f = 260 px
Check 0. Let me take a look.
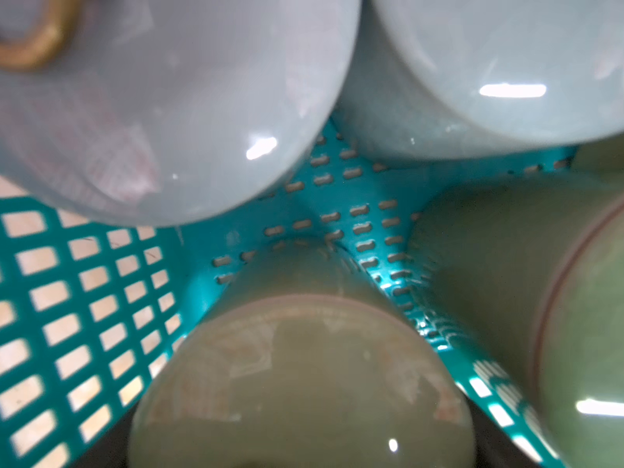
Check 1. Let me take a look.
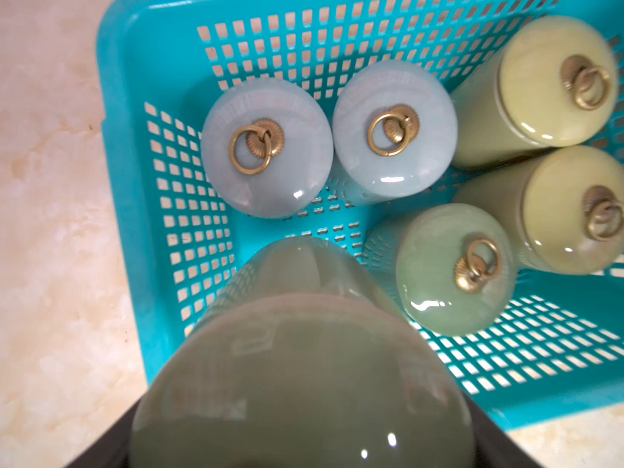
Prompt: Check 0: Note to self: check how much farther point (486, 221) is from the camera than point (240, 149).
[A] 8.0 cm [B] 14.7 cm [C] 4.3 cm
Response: [C]

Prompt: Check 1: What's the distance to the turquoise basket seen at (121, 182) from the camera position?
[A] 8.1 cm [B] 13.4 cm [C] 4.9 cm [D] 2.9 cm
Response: [B]

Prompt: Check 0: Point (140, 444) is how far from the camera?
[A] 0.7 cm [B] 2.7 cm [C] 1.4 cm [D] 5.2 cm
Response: [D]

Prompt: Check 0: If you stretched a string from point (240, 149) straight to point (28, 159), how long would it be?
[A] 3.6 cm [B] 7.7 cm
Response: [A]

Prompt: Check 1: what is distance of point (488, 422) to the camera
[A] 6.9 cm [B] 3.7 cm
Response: [A]

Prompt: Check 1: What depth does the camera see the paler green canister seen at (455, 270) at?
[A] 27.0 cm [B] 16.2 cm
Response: [B]

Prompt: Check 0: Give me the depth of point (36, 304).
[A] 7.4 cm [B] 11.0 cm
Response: [A]

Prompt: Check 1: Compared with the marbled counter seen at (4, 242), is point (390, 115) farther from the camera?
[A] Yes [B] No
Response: [B]

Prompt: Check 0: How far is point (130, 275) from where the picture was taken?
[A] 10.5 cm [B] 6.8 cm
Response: [A]

